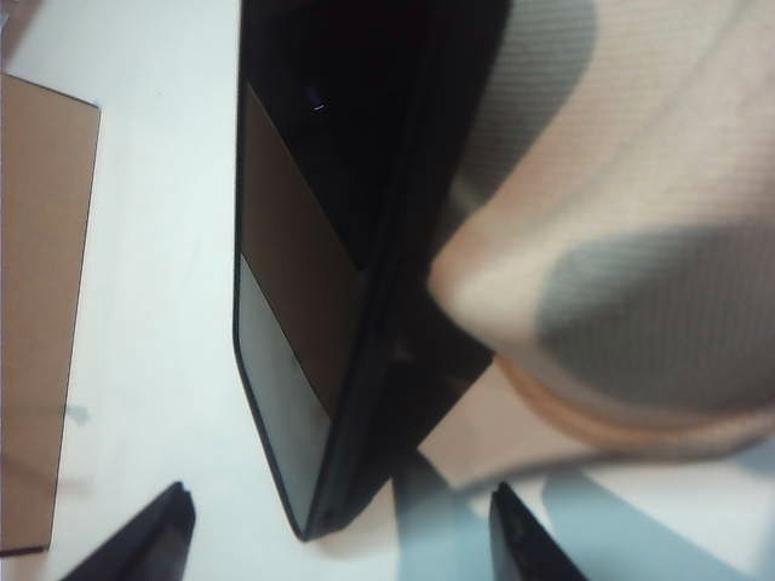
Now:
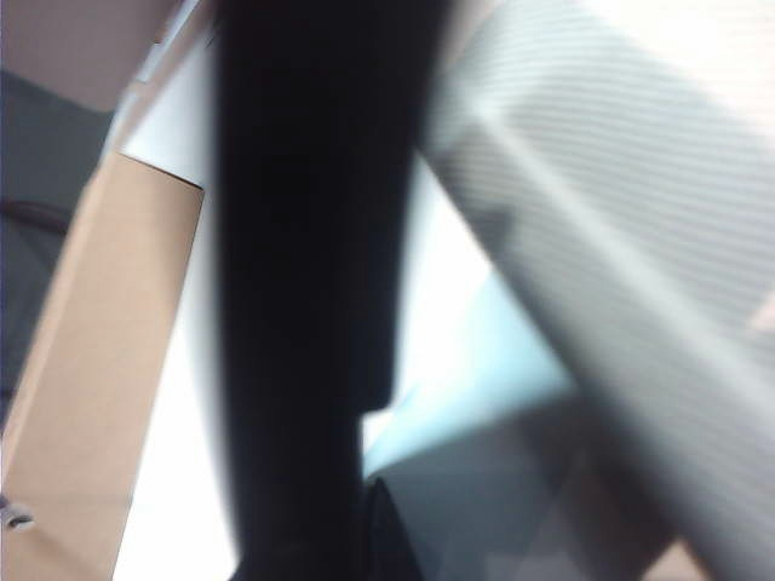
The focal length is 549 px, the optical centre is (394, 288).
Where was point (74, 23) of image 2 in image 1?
out of view
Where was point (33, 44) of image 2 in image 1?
out of view
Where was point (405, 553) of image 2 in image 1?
on the gripper
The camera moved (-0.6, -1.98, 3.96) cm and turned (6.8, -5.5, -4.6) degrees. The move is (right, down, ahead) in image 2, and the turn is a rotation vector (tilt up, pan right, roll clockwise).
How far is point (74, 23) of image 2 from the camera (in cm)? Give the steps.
Same point in image 1: out of view, so can't triangulate
Depth ≈ 72.1 cm
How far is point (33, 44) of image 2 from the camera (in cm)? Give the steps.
Same point in image 1: out of view, so can't triangulate
Depth ≈ 75.3 cm
